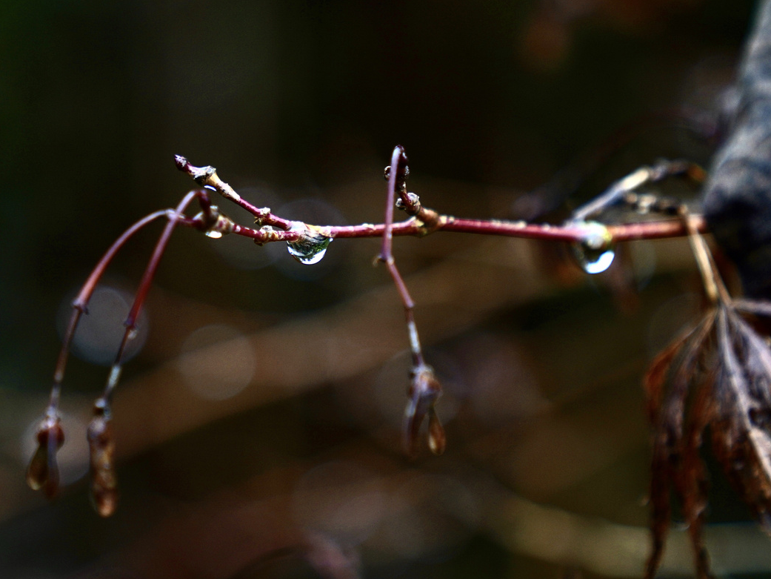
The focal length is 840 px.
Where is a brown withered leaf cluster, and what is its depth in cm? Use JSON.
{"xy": [736, 427], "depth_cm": 8.3}
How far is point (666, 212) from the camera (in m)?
0.089
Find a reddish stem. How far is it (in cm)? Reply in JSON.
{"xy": [92, 285], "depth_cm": 7.8}
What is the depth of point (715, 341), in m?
0.089
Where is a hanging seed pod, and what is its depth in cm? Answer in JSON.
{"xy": [102, 462], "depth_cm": 7.7}
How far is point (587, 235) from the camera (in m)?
0.081
